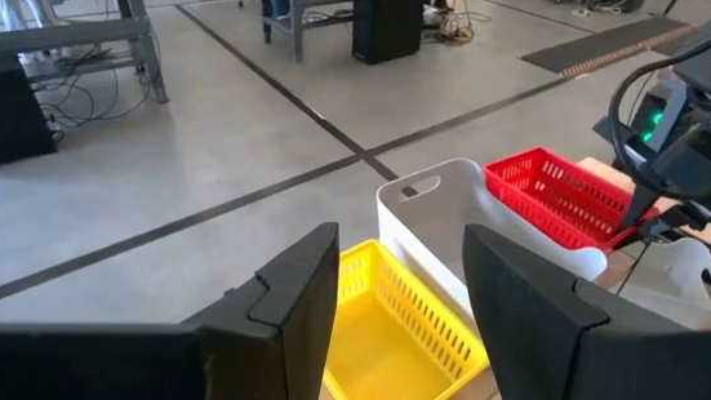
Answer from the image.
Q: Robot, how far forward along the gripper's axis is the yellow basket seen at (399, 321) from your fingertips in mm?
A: about 227 mm
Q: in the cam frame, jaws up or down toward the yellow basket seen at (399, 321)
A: down
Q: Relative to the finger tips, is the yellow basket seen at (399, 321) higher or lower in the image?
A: lower
